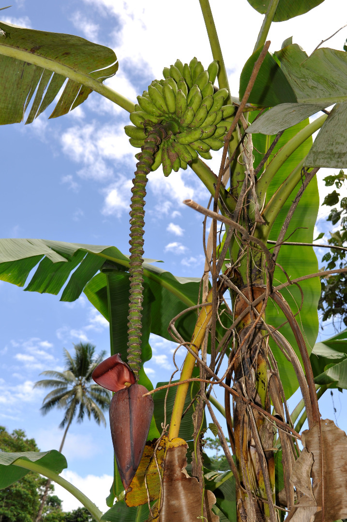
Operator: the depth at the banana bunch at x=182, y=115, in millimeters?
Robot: 1521 mm
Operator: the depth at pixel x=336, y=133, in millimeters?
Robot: 1345 mm
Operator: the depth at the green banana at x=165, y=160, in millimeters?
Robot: 1607 mm
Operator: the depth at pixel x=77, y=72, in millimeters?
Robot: 1892 mm
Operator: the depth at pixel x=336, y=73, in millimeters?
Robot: 1429 mm
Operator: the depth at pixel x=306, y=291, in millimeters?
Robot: 2353 mm
